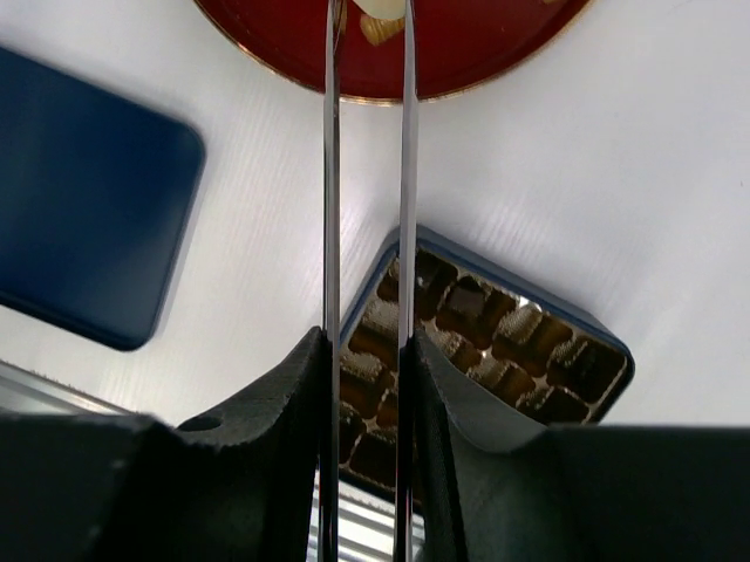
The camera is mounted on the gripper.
How far the fingers are from the plate at (470, 40) in centimetres? Spell it out.
=> Twenty-three centimetres.
How far the fingers are from the brown gridded tray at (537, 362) in centimetres? Spell it out.
=> Twenty-one centimetres.
